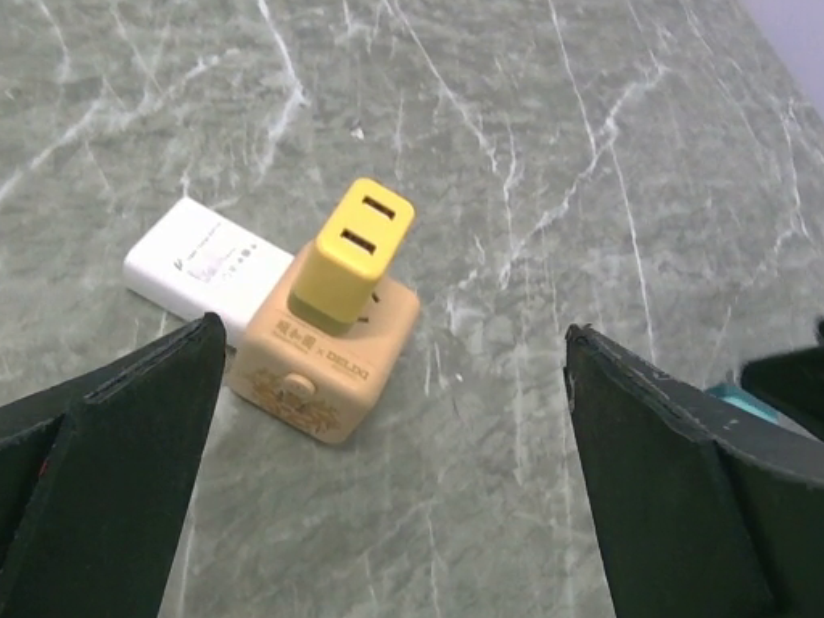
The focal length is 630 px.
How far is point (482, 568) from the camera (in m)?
0.28
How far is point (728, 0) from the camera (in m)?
0.77
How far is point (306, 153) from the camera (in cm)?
35.8
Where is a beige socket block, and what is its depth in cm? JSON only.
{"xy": [314, 379], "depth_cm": 23.6}
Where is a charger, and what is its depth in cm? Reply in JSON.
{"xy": [321, 345], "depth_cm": 23.8}
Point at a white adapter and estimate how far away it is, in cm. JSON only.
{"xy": [197, 264], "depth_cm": 27.1}
